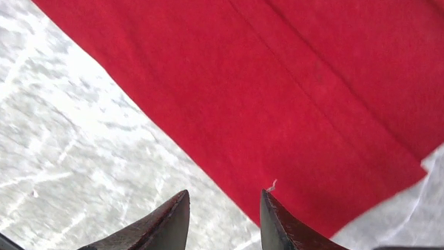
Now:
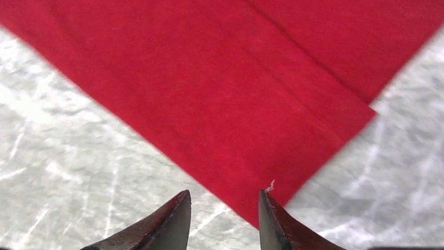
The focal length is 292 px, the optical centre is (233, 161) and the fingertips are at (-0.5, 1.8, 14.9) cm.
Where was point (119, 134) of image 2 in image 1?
[170, 155]
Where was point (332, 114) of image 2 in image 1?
[383, 167]
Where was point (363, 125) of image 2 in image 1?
[412, 181]
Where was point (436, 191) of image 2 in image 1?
out of view
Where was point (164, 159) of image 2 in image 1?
[210, 183]
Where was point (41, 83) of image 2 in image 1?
[103, 97]
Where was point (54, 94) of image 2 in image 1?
[114, 109]
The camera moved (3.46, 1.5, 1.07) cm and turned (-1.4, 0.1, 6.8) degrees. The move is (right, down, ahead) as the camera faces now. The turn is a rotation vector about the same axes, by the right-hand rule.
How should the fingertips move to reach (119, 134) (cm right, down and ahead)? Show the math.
Same point in image 1: (170, 155)
Lens distortion: small
Corrected for the turn = (170, 155) rotated by (1.4, -0.1, -6.8) degrees = (169, 155)
Parallax in x = 169 - 119 = 50 px
Pixels from centre = 169 - 233 = -64 px
Depth = (focal length * move right - pixels from centre * move ahead) / parallax = (292 * 3.46 - (-64) * 1.07) / 50 = (1010.32 - (-68.48)) / 50 = 1078.8 / 50 = 21.6 cm
Right of the camera = (x - centre x) * depth / focal length = (119 - 233) * 21.6 / 292 = -8.4 cm
Down from the camera = (y - centre y) * depth / focal length = (134 - 161) * 21.6 / 292 = -2.0 cm
From the fingertips = (right, down, depth) - fingertips = (-8.4, -2.0, 21.6) - (-0.5, 1.8, 14.9) = (-7.9, -3.8, 6.7) cm
If I closed now, would that point be between the fingertips? no
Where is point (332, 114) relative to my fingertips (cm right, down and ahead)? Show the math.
Same point in image 1: (383, 167)
Lens distortion: small
Corrected for the turn = (383, 167) rotated by (1.4, -0.1, -6.8) degrees = (382, 142)
Parallax in x = 382 - 332 = 50 px
Pixels from centre = 382 - 233 = 149 px
Depth = (focal length * move right - pixels from centre * move ahead) / parallax = (292 * 3.46 - 149 * 1.07) / 50 = (1010.32 - 159.43) / 50 = 850.89 / 50 = 17.0 cm
Right of the camera = (x - centre x) * depth / focal length = (332 - 233) * 17.0 / 292 = 5.8 cm
Down from the camera = (y - centre y) * depth / focal length = (114 - 161) * 17.0 / 292 = -2.7 cm
From the fingertips = (right, down, depth) - fingertips = (5.8, -2.7, 17.0) - (-0.5, 1.8, 14.9) = (6.3, -4.5, 2.1) cm
If I closed now, would that point be between the fingertips? no
